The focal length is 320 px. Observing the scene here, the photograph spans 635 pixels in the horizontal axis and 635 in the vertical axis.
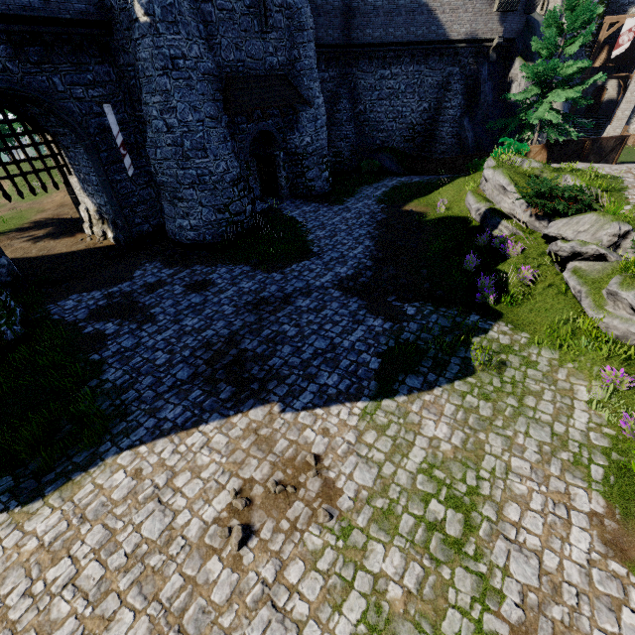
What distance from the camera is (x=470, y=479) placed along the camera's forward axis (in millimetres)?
6109

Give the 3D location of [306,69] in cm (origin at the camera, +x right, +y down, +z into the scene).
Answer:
(-65, -1410, 1808)

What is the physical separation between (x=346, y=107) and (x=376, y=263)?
681 inches

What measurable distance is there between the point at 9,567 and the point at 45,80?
51.1 ft

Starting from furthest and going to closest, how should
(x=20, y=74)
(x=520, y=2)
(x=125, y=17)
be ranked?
(x=520, y=2), (x=125, y=17), (x=20, y=74)

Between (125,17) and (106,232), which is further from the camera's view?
(106,232)

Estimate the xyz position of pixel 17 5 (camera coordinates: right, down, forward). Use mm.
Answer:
(-9948, -10343, 10523)

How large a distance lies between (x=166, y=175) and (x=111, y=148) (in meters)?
2.69

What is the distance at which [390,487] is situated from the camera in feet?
19.8

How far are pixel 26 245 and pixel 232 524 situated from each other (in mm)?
19911

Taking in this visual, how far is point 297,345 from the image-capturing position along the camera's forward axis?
9.30 metres

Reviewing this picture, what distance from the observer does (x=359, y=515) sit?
5684 mm

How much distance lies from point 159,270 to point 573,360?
591 inches

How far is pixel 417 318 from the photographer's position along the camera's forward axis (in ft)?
32.9

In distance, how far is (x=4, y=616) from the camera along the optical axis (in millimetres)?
4773

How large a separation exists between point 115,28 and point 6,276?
1082 cm

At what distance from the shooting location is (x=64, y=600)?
16.0ft

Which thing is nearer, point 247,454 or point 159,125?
point 247,454

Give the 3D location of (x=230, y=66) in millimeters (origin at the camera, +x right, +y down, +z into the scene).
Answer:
(-4003, -11552, 14641)

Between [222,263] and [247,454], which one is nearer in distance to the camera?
[247,454]

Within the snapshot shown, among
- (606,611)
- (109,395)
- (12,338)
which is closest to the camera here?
(606,611)

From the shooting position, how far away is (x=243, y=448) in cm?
677

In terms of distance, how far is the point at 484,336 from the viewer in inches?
365
